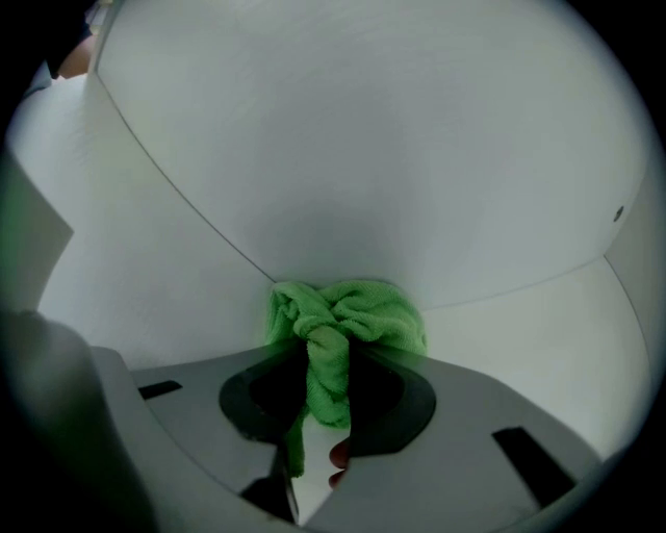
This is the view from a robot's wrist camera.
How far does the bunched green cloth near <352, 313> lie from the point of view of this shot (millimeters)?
95mm
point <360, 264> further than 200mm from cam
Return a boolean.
False
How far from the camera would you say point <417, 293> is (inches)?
4.0in
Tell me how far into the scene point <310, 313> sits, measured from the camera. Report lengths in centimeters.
9.6cm
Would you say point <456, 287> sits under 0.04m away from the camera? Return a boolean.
False
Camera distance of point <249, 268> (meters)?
0.098m
